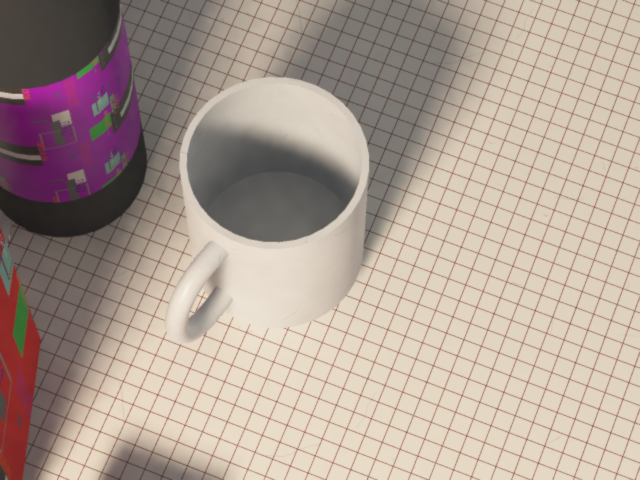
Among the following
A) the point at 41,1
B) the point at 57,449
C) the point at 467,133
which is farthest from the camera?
the point at 467,133

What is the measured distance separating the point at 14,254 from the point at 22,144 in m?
0.102

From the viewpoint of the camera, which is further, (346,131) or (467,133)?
(467,133)

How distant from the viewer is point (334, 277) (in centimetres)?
88.0

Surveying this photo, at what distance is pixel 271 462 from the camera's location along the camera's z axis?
0.887 meters

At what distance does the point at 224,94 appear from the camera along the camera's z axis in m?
0.852

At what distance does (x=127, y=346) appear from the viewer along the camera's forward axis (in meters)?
0.907

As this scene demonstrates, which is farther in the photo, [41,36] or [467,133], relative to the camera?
[467,133]

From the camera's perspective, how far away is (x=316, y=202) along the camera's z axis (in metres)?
0.931

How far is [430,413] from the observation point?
0.896 m

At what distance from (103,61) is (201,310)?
137mm

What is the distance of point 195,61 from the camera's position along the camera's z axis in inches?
37.95

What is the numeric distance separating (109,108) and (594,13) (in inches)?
10.51

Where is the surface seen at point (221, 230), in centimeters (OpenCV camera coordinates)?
(-4.1, -0.4, 82.8)

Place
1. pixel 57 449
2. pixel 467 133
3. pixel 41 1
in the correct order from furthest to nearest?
pixel 467 133, pixel 57 449, pixel 41 1

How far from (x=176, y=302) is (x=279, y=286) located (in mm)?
51

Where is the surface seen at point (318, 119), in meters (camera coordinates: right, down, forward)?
(-0.001, -0.053, 0.875)

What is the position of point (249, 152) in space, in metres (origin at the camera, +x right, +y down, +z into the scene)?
(-0.032, -0.040, 0.913)

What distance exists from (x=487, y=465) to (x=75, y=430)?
7.23 inches

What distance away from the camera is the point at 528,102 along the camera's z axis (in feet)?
3.138

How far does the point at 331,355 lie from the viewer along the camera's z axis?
2.974 ft

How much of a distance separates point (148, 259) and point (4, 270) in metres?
0.132

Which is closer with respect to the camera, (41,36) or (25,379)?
(41,36)
